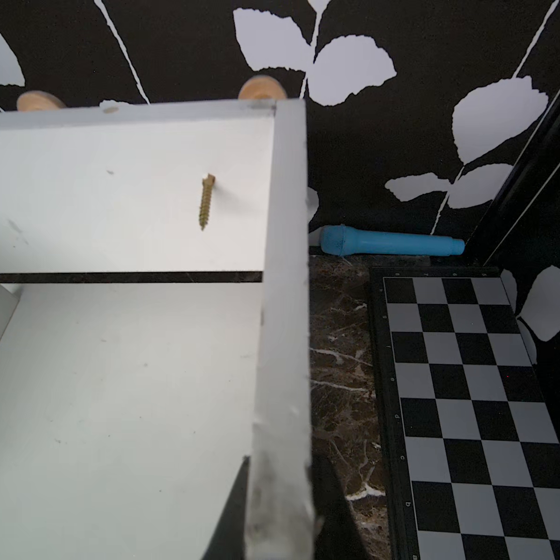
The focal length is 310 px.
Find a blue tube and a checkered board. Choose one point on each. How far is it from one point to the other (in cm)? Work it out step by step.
Blue tube: at (343, 240), depth ~ 49.5 cm
Checkered board: at (483, 496), depth ~ 31.3 cm
Offset in the image plane ~ 28.3 cm
Depth offset = 49.5 - 31.3 = 18.2 cm
Total distance = sqrt(offset in the image plane**2 + depth offset**2) = sqrt(28.3**2 + 18.2**2) = 33.6 cm
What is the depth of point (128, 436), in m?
0.168
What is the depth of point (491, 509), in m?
0.307
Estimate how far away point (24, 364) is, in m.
0.189
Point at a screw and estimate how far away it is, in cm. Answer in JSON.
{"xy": [209, 179], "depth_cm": 13.2}
